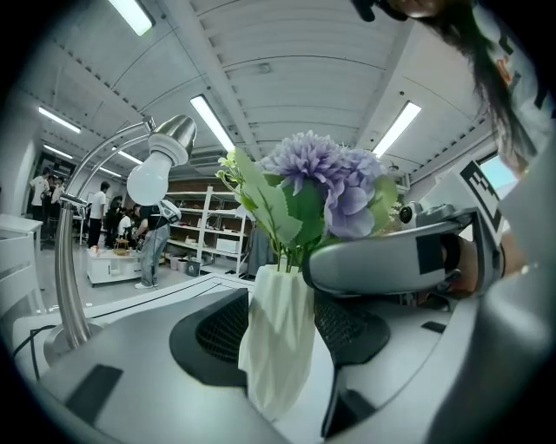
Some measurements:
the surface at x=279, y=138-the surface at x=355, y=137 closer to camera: surface at x=355, y=137
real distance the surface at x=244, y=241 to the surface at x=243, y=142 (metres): 2.08
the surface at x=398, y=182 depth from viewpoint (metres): 2.72
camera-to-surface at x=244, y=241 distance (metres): 2.74
